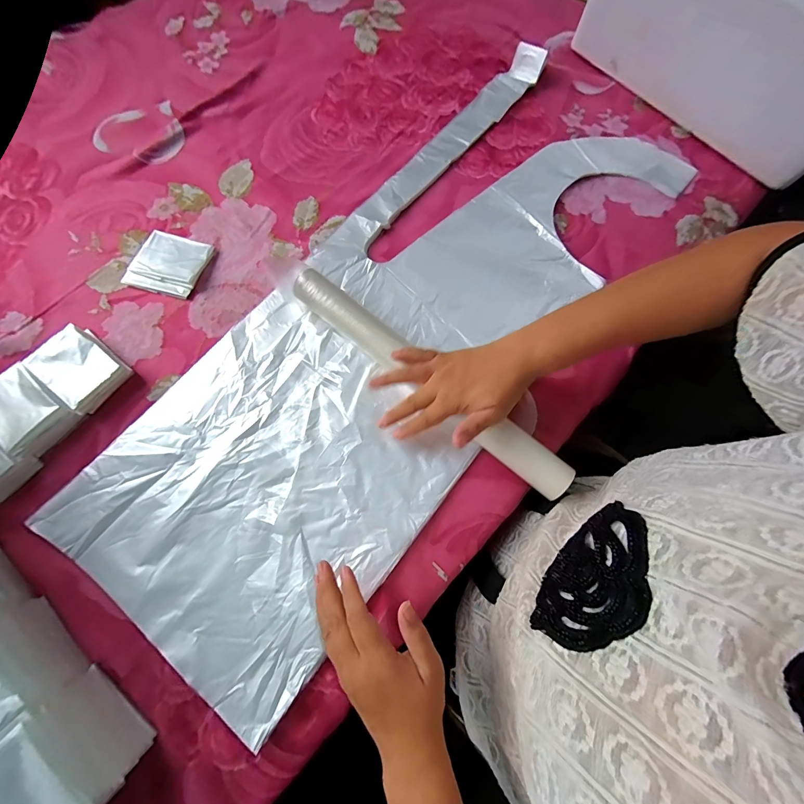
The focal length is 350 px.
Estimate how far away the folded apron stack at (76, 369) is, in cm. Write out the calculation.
Opposite edges: (48, 339), (110, 396)
Real size ~ 9.3 cm
Size in the image = sqrt((110 - 48)**2 + (396 - 339)**2) = 84 px
Depth = focal length * real size / size in the image = 350 * 9.3 / 84 = 38.8 cm
